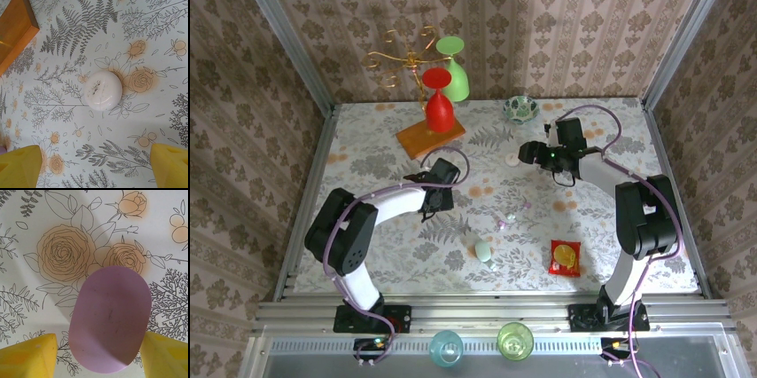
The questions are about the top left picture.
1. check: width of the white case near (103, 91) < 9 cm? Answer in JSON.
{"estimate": true}
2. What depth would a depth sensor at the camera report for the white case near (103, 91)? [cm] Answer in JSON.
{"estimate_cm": 17.5}
